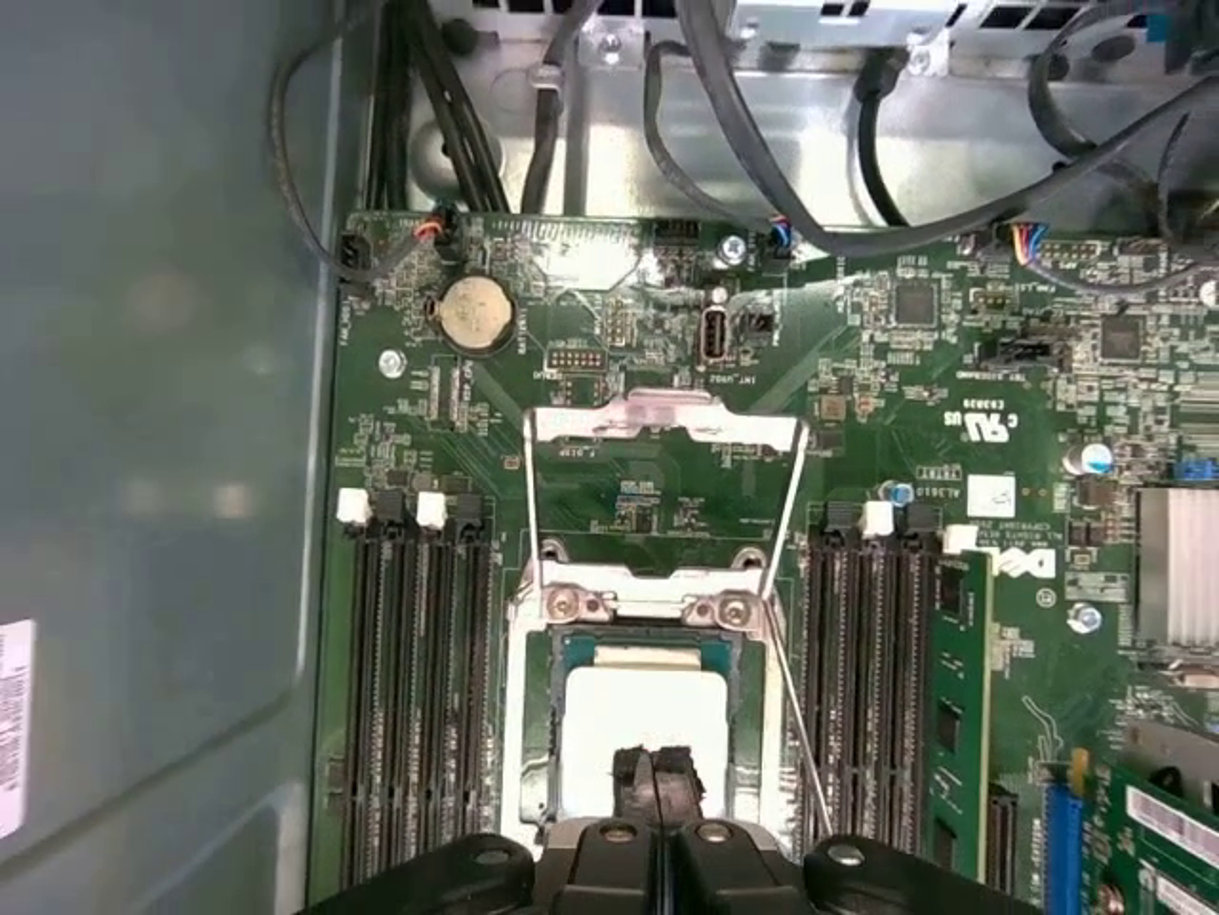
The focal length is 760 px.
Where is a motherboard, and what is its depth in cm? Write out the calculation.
Pixel: (661, 466)
Edge pixels: (326, 555), (1204, 571)
Size in pixels = √((1204 - 326)² + (571 - 555)²) = 878 px
Real size ≈ 23.6 cm
Distance = focal length · real size / size in pixels = 760 · 23.6 / 878 = 20.4 cm
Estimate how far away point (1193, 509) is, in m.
0.200
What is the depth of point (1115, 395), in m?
0.210
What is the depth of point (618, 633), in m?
0.203
